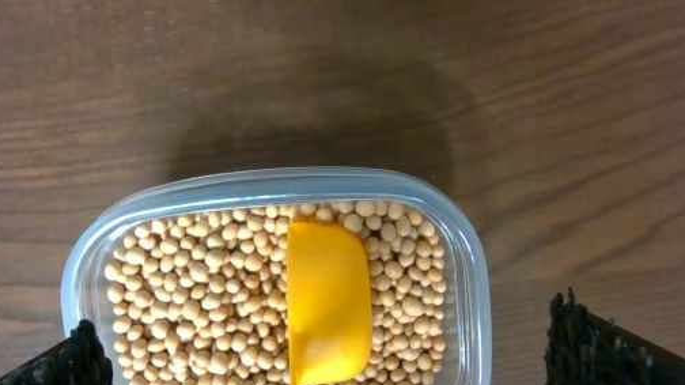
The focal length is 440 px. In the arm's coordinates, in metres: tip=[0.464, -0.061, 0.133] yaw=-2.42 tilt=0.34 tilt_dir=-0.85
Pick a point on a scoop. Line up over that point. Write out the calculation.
Scoop: at (328, 272)
Spot straight below the gripper: (314, 275)
Error right in the picture ≈ 0.006 m
Error up in the picture ≈ 0.000 m
Picture right, in the arm's axes = (cos(yaw), sin(yaw)) = (cos(-2.42), sin(-2.42)) = (-0.751, -0.661)
Picture up, in the arm's axes = (-sin(yaw), cos(yaw)) = (0.661, -0.751)
Move = error right × picture right + error up × picture up = 0.006 × (-0.751, -0.661) + 0.000 × (0.661, -0.751) = (-0.005, -0.004) m
Goal = tip + move = (0.464, -0.061) + (-0.005, -0.004) = (0.459, -0.065) m
Distance to move = √((-0.005)² + (-0.004)²) = 0.006 m
Lined up already (within 0.02 m)? 0.006 < 0.02, so yes
